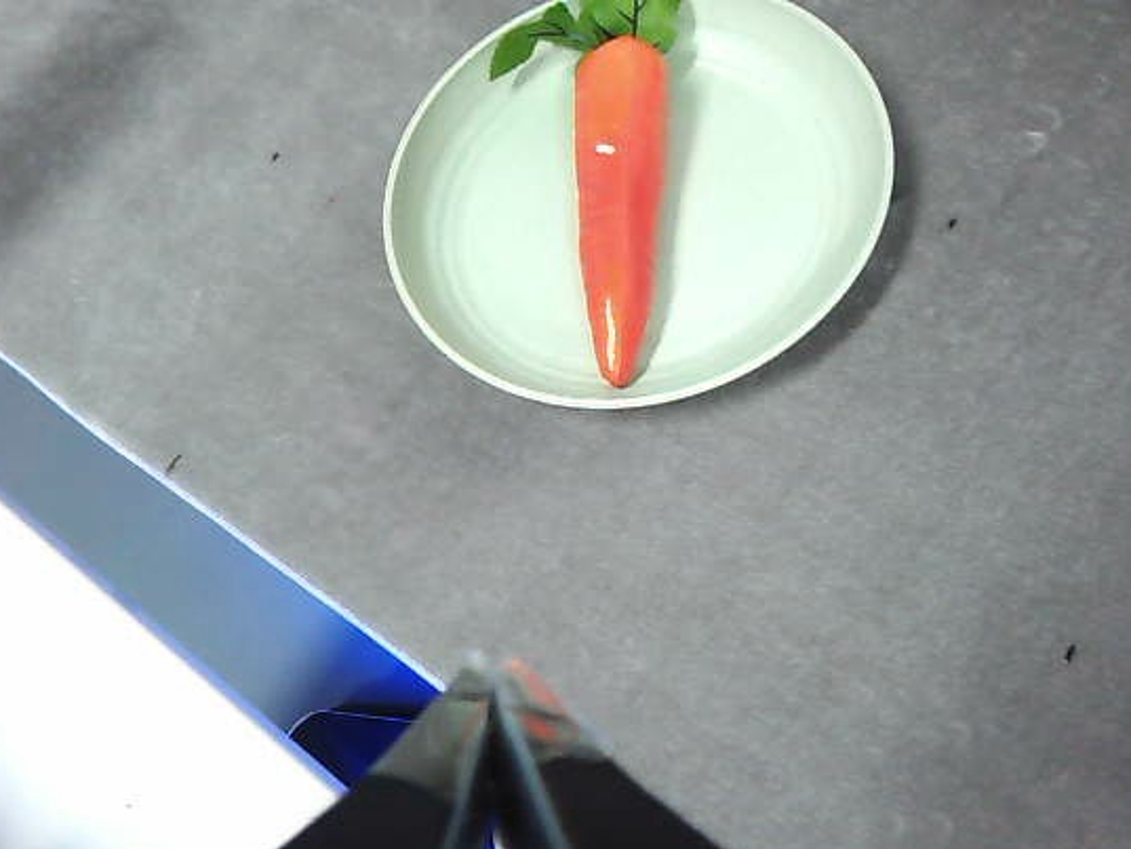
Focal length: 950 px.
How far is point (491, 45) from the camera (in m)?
0.417
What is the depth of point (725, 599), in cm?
33.8
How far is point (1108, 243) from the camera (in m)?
0.344
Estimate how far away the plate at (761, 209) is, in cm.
36.6
